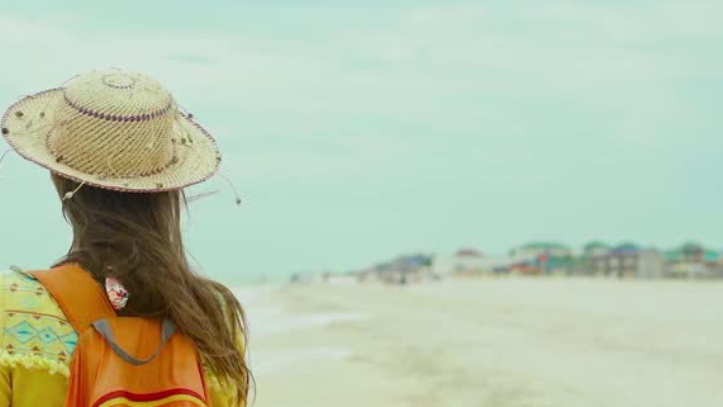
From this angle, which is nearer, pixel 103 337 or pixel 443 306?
pixel 103 337

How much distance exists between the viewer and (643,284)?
48161mm

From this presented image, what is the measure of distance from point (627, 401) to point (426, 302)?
27.7 metres

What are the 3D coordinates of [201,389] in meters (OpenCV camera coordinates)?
(-0.24, 0.28, 1.48)

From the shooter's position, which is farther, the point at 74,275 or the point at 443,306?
the point at 443,306

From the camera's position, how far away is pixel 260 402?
405 inches

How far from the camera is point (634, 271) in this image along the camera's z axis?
7992cm

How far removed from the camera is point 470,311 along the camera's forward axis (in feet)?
90.6

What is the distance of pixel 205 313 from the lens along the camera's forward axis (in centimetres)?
155

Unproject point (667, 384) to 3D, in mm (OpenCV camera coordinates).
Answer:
(2998, 1815, 10450)

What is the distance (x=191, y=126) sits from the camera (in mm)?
1813

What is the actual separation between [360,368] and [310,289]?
53.9 metres

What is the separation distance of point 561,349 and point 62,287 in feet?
44.5

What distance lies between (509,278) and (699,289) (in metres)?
41.1

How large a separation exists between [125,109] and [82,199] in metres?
0.16

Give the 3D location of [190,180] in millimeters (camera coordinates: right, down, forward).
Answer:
(-282, -38, 1636)

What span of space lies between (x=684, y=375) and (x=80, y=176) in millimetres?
10524

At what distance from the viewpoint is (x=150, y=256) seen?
155 centimetres

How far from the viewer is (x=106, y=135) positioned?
1.60 metres

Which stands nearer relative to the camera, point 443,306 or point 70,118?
point 70,118

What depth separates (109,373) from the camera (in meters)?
1.41
